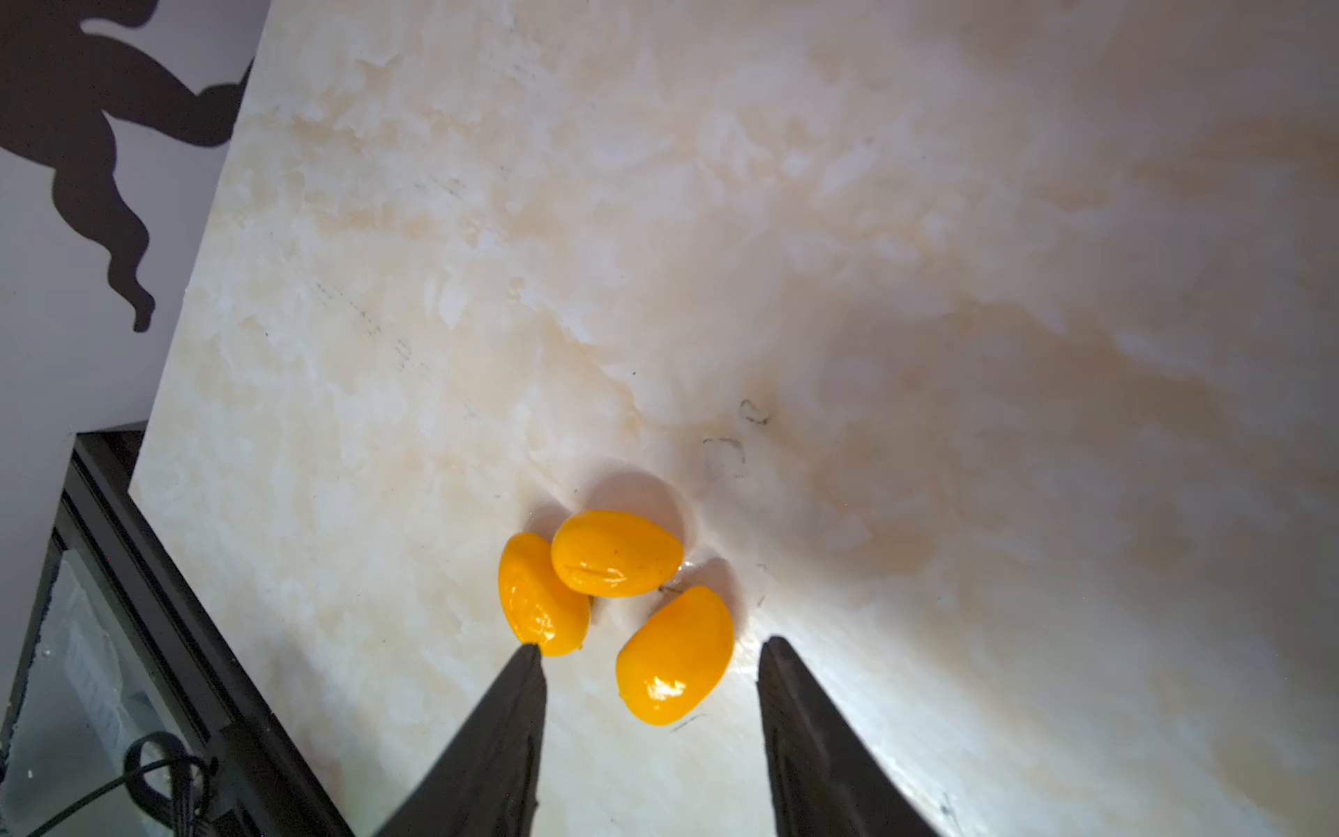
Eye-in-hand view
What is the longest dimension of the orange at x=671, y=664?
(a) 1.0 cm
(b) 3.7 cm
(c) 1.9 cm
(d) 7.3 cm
b
